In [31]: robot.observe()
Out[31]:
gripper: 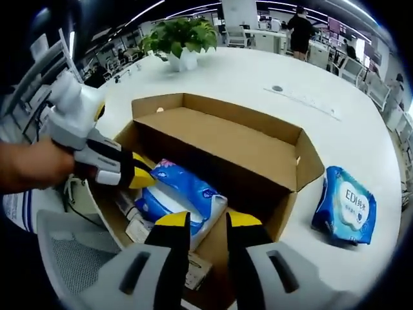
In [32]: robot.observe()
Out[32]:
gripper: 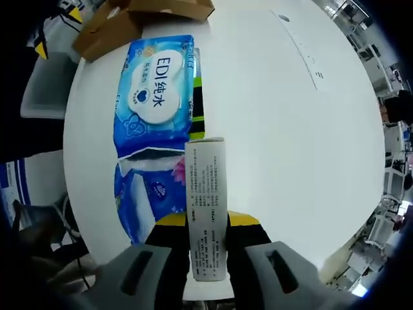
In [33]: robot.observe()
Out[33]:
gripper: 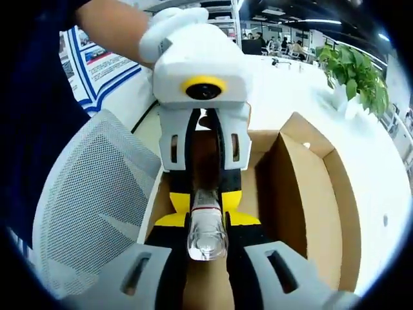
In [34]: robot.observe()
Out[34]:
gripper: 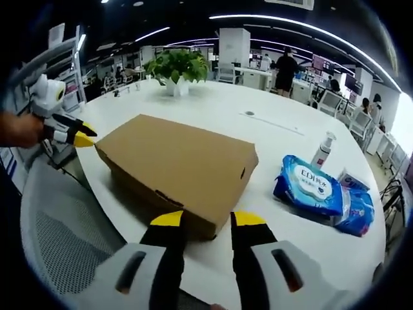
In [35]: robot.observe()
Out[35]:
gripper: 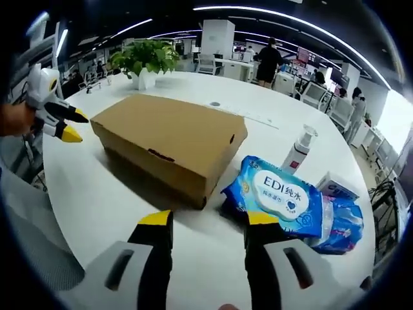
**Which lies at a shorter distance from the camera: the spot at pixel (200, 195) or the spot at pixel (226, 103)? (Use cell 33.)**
the spot at pixel (226, 103)

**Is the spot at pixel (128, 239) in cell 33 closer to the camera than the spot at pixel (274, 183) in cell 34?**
no

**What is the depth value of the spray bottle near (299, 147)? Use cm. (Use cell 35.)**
19.2 centimeters

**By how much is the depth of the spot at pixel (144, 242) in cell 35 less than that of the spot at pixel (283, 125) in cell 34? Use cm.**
42.2 centimeters

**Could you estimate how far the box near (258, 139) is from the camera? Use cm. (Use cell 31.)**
22.5 centimeters

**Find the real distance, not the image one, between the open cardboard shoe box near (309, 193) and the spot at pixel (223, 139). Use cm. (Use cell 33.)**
12.2 centimeters

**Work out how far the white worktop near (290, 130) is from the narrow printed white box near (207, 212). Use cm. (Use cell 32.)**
17.8 centimeters

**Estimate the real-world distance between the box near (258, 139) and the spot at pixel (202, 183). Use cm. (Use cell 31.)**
12.5 centimeters

